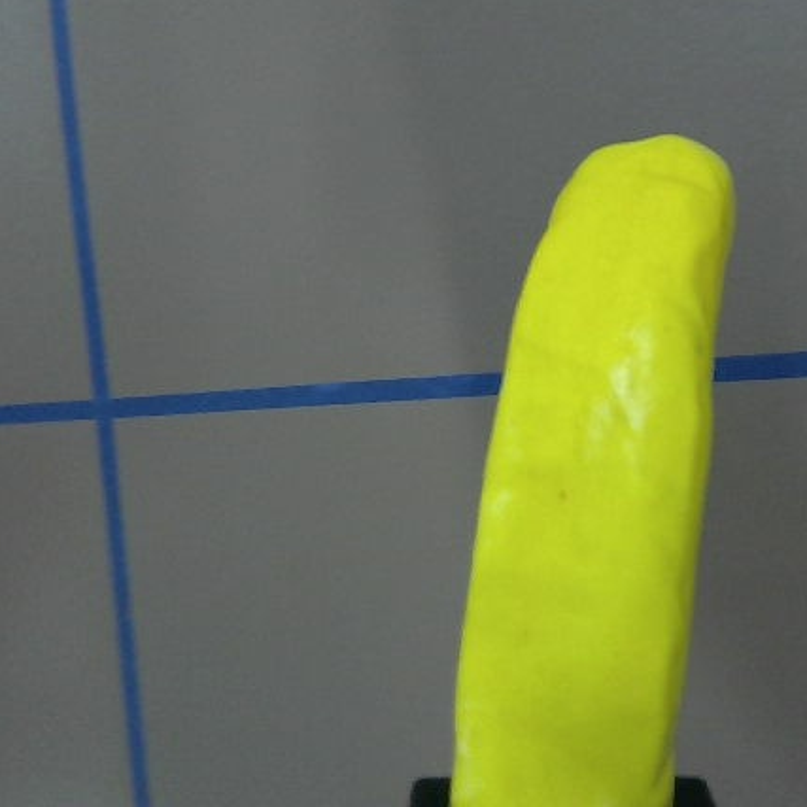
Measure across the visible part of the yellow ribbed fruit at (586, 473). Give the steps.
Real span ≈ 3.4 cm
Opposite edges: (487, 462), (703, 486)
Span in pixels = sqrt((703 - 487)^2 + (486 - 462)^2) = 217 px
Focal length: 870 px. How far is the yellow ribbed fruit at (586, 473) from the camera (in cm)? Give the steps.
Distance from the camera = focal length * real span / span in pixels = 870 * 3.4 / 217 = 13.6 cm
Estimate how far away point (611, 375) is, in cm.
13.4
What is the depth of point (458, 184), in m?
0.38
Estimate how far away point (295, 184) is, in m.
0.41
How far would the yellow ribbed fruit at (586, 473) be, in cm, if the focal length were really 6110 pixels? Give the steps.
Distance from the camera = focal length * real span / span in pixels = 6110 * 3.4 / 217 = 95.7 cm
